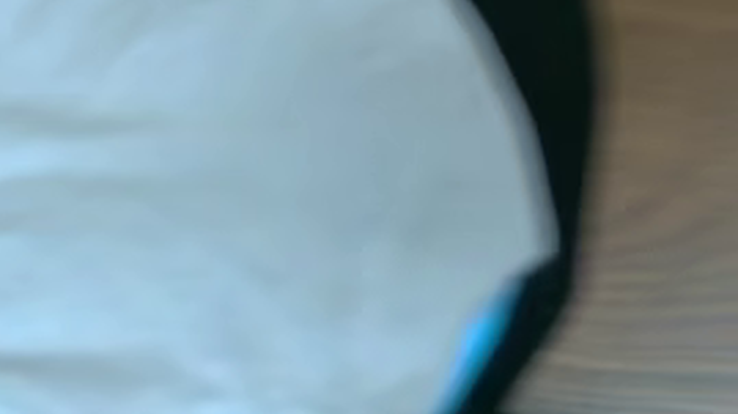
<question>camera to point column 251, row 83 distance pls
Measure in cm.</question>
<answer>39.6</answer>
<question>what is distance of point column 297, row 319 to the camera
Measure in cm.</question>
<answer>34.1</answer>
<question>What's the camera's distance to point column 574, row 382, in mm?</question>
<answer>354</answer>
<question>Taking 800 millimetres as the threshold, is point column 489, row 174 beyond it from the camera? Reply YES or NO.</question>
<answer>NO</answer>
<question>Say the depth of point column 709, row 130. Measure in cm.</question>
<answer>39.2</answer>
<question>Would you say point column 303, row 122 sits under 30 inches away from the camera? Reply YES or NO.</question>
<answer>YES</answer>
